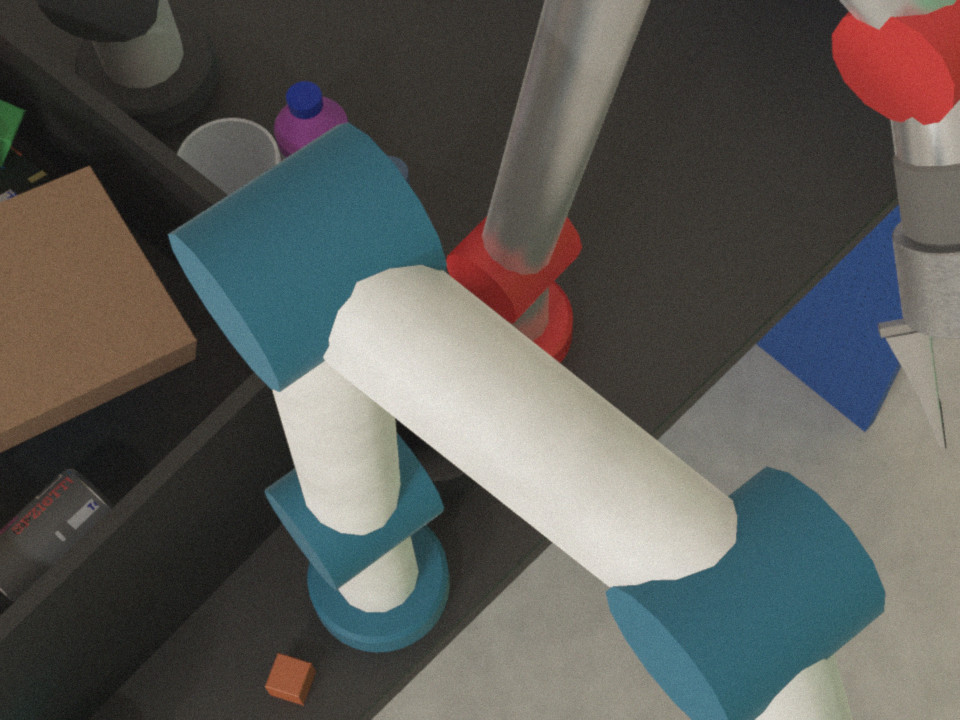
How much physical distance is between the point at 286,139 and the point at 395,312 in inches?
26.71

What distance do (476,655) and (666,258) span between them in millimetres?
894

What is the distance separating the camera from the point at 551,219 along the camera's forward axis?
1.070 metres

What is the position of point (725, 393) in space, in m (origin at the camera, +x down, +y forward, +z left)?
(0.050, 2.232, -0.366)

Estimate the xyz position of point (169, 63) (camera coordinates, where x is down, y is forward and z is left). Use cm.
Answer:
(-27.8, 140.6, 29.1)

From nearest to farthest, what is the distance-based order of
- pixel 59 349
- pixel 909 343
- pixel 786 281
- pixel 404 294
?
pixel 404 294
pixel 909 343
pixel 59 349
pixel 786 281

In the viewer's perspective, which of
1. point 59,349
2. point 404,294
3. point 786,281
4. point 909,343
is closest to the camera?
point 404,294

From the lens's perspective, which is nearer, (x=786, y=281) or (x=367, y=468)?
(x=367, y=468)

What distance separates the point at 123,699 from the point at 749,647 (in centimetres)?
69.7

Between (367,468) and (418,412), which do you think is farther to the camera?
(367,468)

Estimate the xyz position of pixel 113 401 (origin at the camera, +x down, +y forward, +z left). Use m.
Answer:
(0.036, 1.305, 0.319)

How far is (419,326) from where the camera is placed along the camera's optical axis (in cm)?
65.0

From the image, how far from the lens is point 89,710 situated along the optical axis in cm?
117.6

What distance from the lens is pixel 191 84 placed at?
1413mm

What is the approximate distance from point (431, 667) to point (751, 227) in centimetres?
94.4

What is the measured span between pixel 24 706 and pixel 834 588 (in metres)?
0.662

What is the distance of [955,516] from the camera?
2.134 meters

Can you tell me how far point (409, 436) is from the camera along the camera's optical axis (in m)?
1.258

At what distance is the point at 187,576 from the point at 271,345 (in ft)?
1.879

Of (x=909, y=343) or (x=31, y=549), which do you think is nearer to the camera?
(x=909, y=343)

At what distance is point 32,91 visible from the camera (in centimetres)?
127.5

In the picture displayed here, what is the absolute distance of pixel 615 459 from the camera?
655mm

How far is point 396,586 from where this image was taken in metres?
1.141
